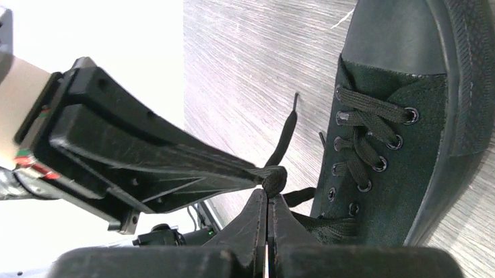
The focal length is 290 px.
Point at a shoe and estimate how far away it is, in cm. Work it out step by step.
Pixel: (414, 103)
Endpoints: (332, 101), (488, 144)
Size in pixels = sqrt((488 - 332)**2 + (144 - 101)**2) = 162 px
Real size ~ 8.6 cm
Depth = focal length * real size / size in pixels = 290 * 8.6 / 162 = 15.4 cm
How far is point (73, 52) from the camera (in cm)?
55.5
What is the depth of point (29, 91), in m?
0.149
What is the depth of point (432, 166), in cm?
14.9
